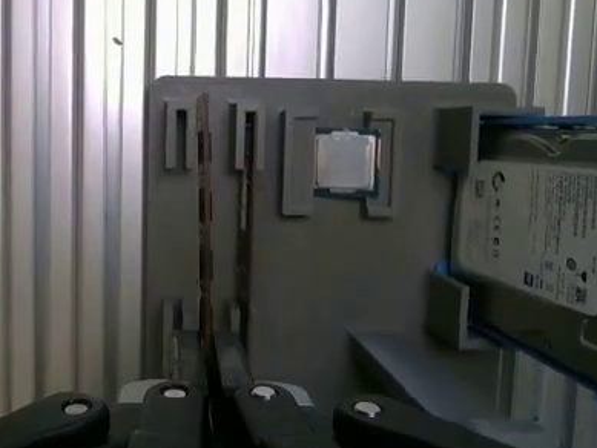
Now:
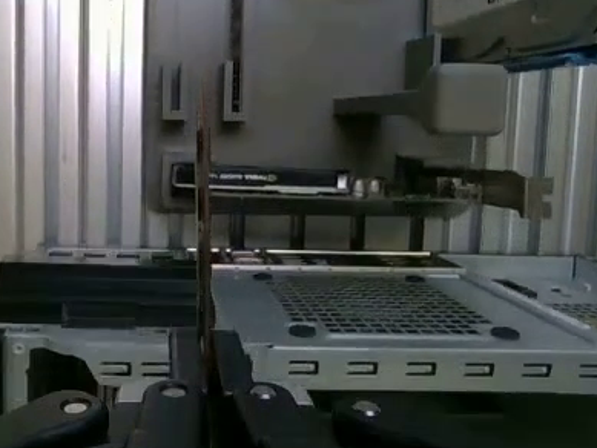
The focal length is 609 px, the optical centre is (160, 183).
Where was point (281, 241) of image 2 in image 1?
out of view
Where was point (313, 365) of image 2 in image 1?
out of view
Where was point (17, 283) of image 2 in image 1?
out of view
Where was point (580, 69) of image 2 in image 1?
out of view
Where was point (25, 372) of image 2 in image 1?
out of view
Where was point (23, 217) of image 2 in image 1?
out of view
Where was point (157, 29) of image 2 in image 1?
[156, 262]
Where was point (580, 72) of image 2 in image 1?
out of view
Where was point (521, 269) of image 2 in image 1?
out of view
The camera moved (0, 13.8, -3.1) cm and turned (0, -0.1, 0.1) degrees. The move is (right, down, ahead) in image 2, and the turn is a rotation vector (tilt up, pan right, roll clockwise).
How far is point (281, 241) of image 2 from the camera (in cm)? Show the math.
Match in image 1: out of view, so can't triangulate
Depth by eye: about 39.3 cm
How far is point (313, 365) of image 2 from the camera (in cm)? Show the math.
Match in image 1: out of view, so can't triangulate
Depth by eye: about 22.2 cm
